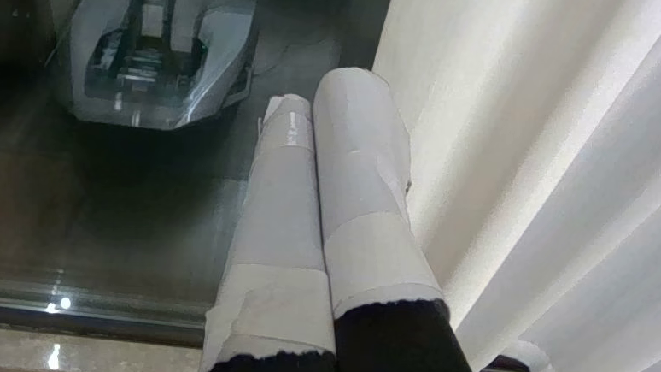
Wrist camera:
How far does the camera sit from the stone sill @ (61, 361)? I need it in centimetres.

Roughly 112.4 cm.

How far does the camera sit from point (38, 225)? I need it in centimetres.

Roughly 94.9 cm.

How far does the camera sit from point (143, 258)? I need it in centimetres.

Roughly 102.8 cm.

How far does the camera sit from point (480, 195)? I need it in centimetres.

Roughly 54.4 cm.

